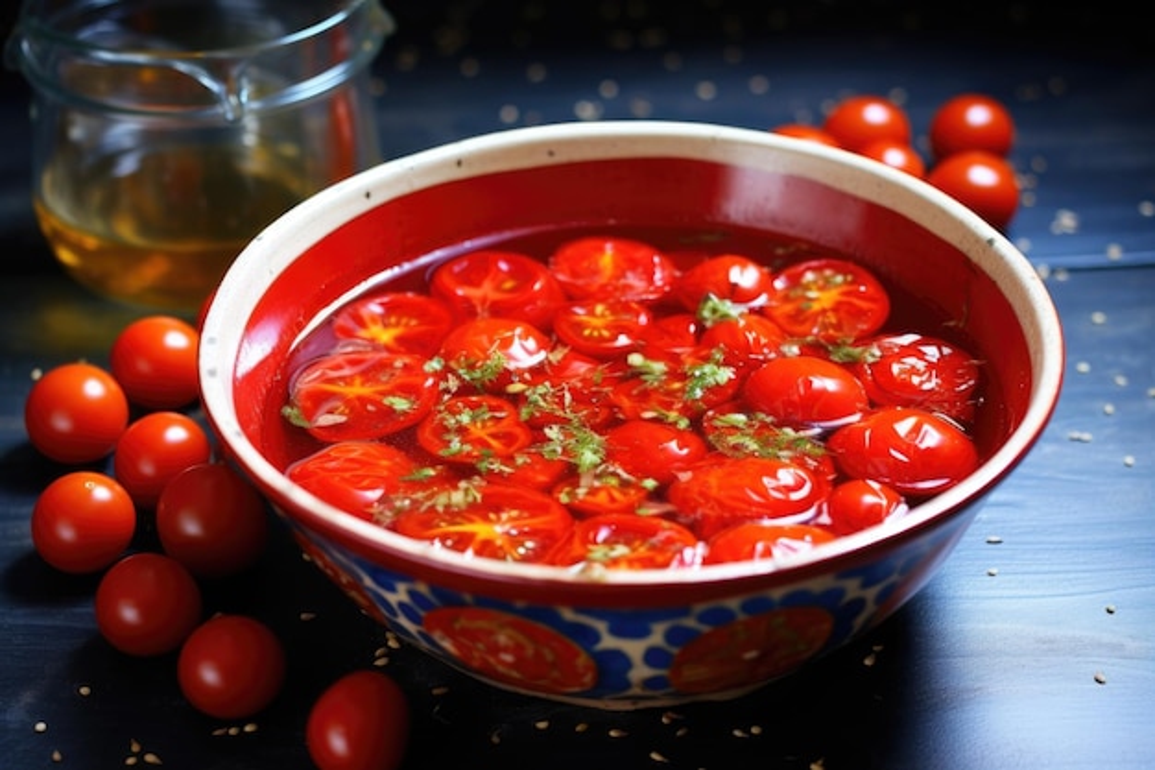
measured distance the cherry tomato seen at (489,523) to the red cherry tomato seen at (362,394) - 0.07 metres
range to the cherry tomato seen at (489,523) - 0.52 metres
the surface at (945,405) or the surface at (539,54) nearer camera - The surface at (945,405)
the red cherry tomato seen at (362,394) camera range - 0.56 metres
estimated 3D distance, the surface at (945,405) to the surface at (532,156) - 0.13 metres
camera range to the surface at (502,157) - 0.60 metres
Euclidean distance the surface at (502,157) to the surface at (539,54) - 0.23 metres
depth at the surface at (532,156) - 0.61 metres
